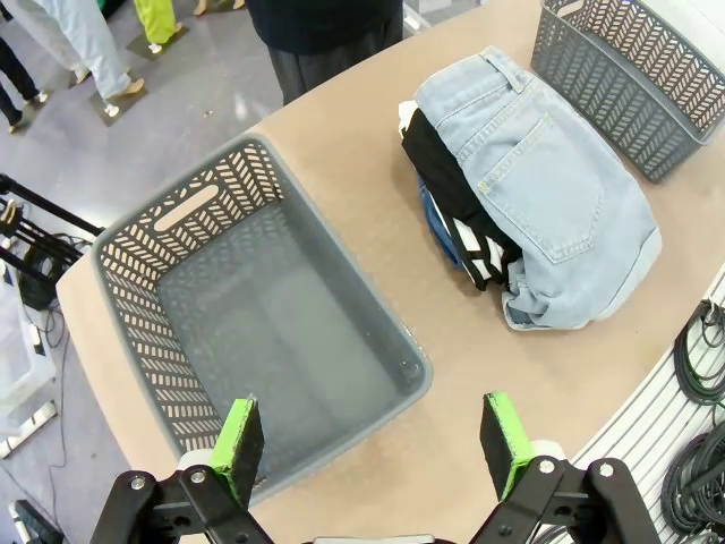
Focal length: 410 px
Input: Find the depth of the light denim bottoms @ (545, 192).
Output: Somewhere near 35 cm.
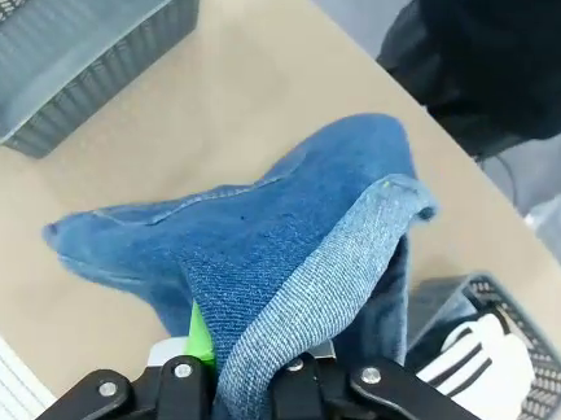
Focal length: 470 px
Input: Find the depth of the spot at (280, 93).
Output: Somewhere near 58 cm.
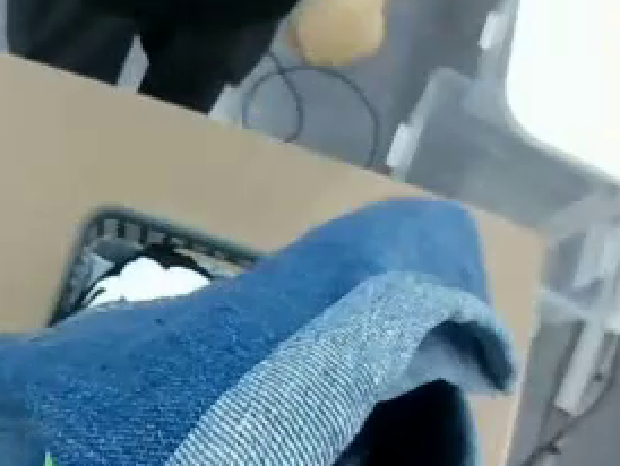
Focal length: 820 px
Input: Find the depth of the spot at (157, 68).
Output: Somewhere near 101 cm.
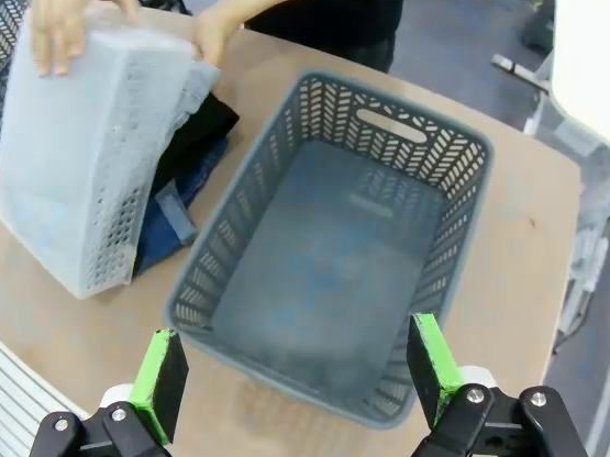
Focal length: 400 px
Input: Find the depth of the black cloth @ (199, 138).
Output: Somewhere near 46 cm.
